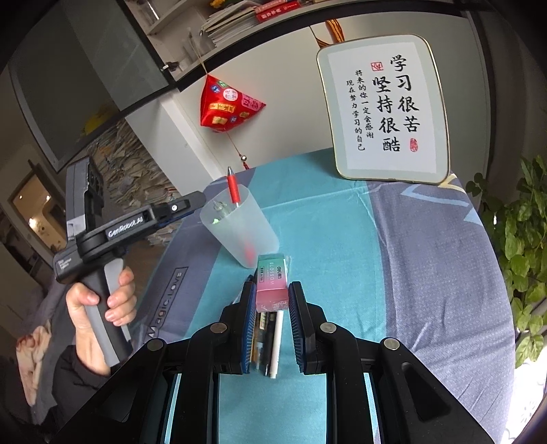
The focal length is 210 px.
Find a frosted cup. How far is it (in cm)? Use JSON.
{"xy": [243, 232], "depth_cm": 25.3}
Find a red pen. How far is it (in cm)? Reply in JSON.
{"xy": [232, 184], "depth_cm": 27.3}
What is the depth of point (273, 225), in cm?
34.0
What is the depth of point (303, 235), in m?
0.298
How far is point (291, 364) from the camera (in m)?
0.181
